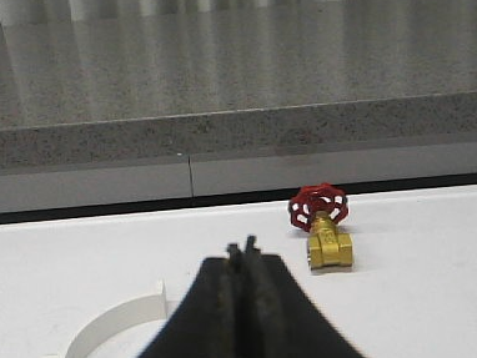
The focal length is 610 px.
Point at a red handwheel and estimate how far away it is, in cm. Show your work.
Position in the image: (327, 198)
Endpoints: (290, 212), (346, 201)
Apparent size = √((346 - 290)² + (212 - 201)²) = 57 px
Physical size ≈ 4.9 cm
Depth = focal length × physical size / apparent size = 610 × 4.9 / 57 = 52.4 cm
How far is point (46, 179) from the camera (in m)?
0.591
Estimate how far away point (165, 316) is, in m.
0.448
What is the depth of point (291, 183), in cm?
60.1
